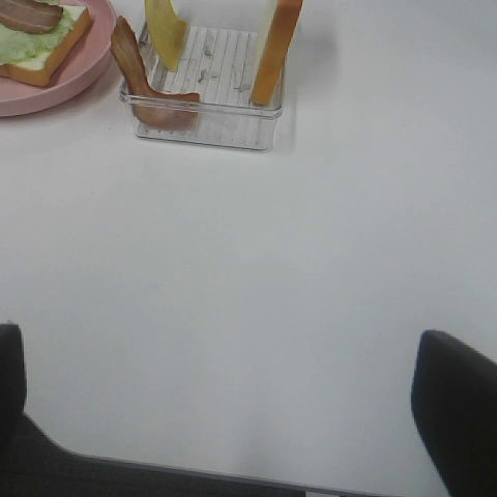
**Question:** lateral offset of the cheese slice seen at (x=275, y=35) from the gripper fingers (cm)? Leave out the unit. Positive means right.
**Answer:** +4.9

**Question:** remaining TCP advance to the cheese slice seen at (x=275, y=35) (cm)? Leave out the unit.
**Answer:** 34.2

